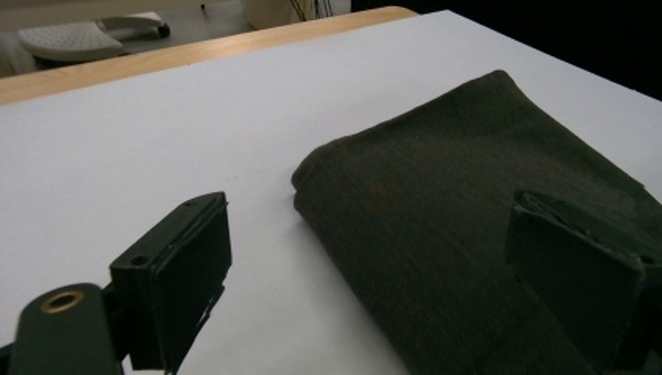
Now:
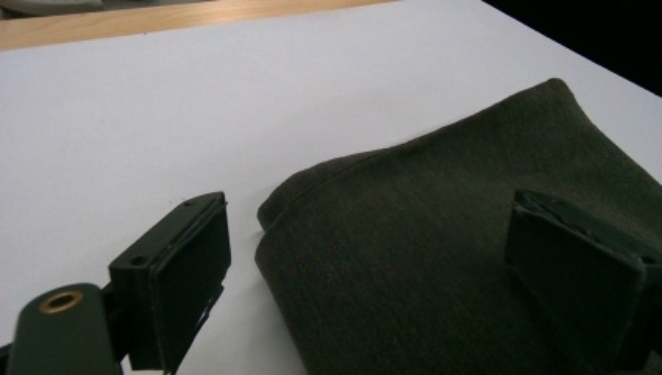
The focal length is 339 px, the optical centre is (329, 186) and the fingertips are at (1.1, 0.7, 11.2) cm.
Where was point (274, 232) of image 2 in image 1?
[307, 181]
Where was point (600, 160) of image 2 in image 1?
[533, 124]
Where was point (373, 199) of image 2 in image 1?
[371, 154]
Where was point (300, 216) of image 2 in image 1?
[323, 169]
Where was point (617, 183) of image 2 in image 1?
[547, 139]
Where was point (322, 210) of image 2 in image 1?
[337, 163]
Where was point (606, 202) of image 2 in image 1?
[539, 151]
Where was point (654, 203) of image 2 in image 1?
[575, 151]
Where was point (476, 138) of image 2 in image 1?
[440, 113]
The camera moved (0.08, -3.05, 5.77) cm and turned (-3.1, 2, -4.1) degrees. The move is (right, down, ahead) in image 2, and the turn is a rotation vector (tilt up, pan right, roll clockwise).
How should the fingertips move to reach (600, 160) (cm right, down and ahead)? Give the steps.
Match in image 1: (533, 124)
Lens distortion: small
Without the rotation = (533, 124) rotated by (3.1, -2, 4.1) degrees = (524, 121)
Parallax in x = 524 - 600 = -76 px
Pixels from centre = 524 - 329 = 195 px
Depth = (focal length · move right - pixels from centre · move ahead) / parallax = (339 · 0.08 - 195 · 5.77) / (-76) = (27.12 - 1125.15) / (-76) = -1098.03 / (-76) = 14.4 cm
Right of the camera = (x - centre x) · depth / focal length = (600 - 329) · 14.4 / 339 = 11.5 cm
Down from the camera = (y - centre y) · depth / focal length = (160 - 186) · 14.4 / 339 = -1.1 cm
From the fingertips = (right, down, depth) - fingertips = (11.5, -1.1, 14.4) - (1.1, 0.7, 11.2) = (10.4, -1.8, 3.2) cm
Would closing now pinch that exact spot? no
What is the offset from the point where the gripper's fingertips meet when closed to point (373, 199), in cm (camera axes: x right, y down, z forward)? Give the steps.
Match in image 1: (371, 154)
Lens distortion: small
Without the rotation = (371, 154) rotated by (3.1, -2, 4.1) degrees = (362, 138)
Parallax in y = 138 - 199 = -61 px
Pixels from centre = 138 - 186 = -48 px
Depth = (focal length · move down - pixels from centre · move ahead) / parallax = (339 · (-3.05) - (-48) · 5.77) / (-61) = (-1033.95 - (-276.96)) / (-61) = -756.99 / (-61) = 12.4 cm
Right of the camera = (x - centre x) · depth / focal length = (373 - 329) · 12.4 / 339 = 1.6 cm
Down from the camera = (y - centre y) · depth / focal length = (199 - 186) · 12.4 / 339 = 0.5 cm
From the fingertips = (right, down, depth) - fingertips = (1.6, 0.5, 12.4) - (1.1, 0.7, 11.2) = (0.5, -0.2, 1.2) cm
Would closing now pinch that exact spot? maybe
